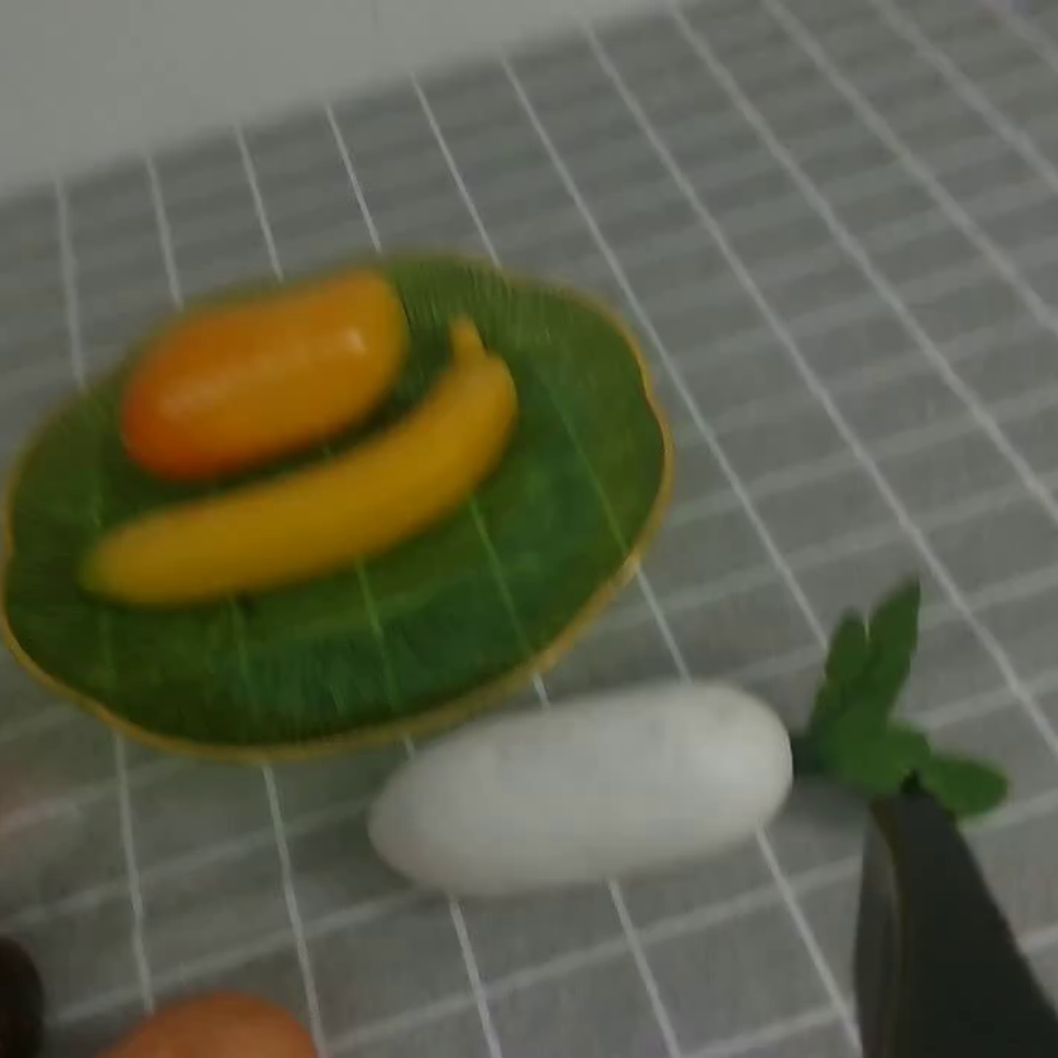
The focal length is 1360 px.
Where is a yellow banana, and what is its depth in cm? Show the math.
Location: (292, 528)
Edge pixels: (145, 605), (512, 380)
Span in pixels = √((512 - 145)² + (605 - 380)²) = 430 px
Real span ≈ 15.9 cm
Depth = focal length × real span / span in pixels = 1360 × 15.9 / 430 = 50.3 cm
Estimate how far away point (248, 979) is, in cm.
41.6
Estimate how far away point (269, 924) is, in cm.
42.5
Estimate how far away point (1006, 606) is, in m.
0.453
